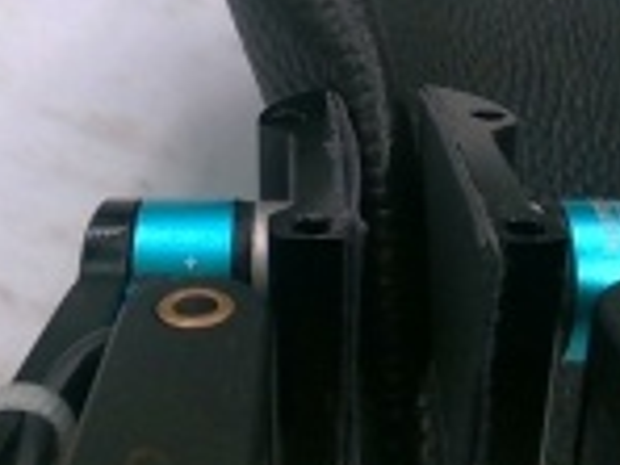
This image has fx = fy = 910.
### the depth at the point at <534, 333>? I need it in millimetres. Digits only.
82

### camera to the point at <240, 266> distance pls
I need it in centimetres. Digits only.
8.7

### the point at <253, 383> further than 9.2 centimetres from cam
No.

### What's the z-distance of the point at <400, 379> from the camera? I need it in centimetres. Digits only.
9.9

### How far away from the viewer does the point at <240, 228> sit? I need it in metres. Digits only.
0.088

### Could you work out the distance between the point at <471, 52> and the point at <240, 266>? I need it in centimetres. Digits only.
7.0

